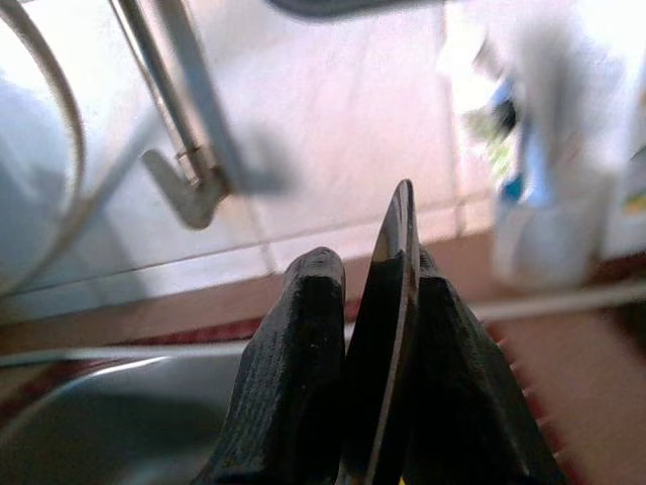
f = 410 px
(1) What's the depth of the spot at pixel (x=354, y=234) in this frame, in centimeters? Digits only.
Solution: 39.3
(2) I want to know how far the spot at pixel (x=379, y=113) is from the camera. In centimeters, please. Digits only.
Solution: 34.1
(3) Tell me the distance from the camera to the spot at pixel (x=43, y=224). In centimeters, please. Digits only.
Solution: 37.5
